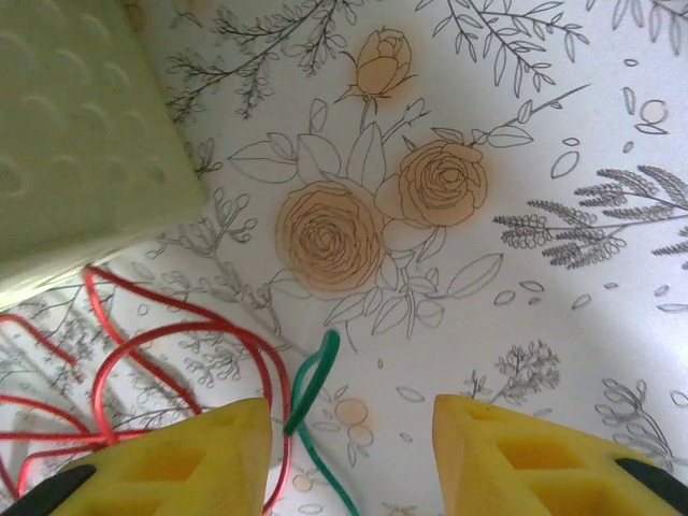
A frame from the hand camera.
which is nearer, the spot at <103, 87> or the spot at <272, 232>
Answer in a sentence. The spot at <103, 87> is in front.
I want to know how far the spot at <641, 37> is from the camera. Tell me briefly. Maybe 10.4 cm.
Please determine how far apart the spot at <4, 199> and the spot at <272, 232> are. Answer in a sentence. It comes to 7.9 cm.
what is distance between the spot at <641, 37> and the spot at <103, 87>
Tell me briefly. About 14.3 cm apart.
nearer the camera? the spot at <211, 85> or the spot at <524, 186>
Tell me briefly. Closer: the spot at <524, 186>
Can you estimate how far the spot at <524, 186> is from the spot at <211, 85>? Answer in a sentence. I get 10.6 cm.
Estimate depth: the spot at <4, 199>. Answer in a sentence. I'd estimate 7.9 cm.
